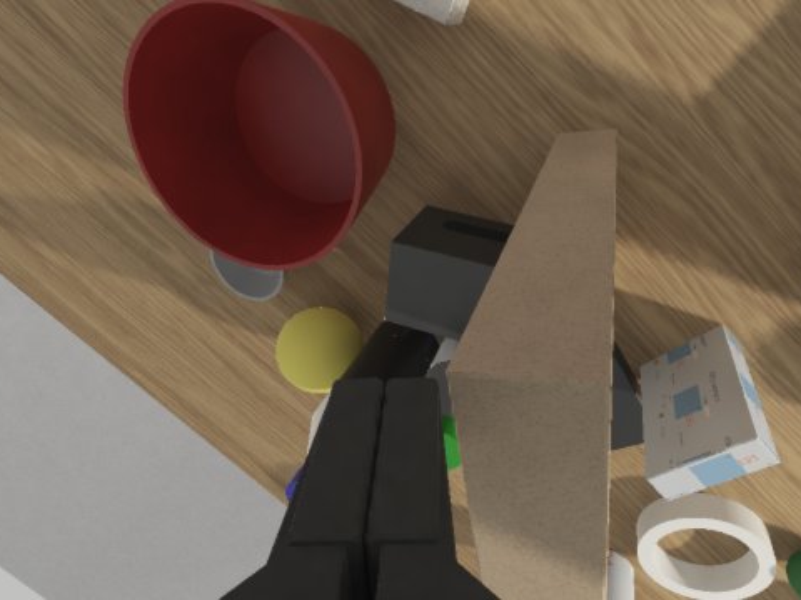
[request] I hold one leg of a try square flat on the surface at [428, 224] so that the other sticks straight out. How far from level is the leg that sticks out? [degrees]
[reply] 0 degrees
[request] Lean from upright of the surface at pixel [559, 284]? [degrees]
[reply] 0 degrees
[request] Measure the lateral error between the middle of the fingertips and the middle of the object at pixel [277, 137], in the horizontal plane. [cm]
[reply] 15.5cm
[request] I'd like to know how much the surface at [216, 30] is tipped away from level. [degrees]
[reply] 80 degrees
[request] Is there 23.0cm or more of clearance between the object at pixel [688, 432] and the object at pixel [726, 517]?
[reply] no
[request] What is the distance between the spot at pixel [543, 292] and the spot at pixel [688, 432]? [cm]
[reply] 19.9cm
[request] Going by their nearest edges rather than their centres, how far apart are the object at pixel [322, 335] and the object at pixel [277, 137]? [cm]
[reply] 6.6cm
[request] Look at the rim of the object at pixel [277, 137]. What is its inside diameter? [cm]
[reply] 13.9cm
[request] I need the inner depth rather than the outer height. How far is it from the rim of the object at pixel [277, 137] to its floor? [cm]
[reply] 7.8cm
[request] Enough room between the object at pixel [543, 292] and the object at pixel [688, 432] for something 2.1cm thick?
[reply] yes
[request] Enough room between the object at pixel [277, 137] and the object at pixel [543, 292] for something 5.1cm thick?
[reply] yes
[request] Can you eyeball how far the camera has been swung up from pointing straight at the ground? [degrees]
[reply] 37 degrees
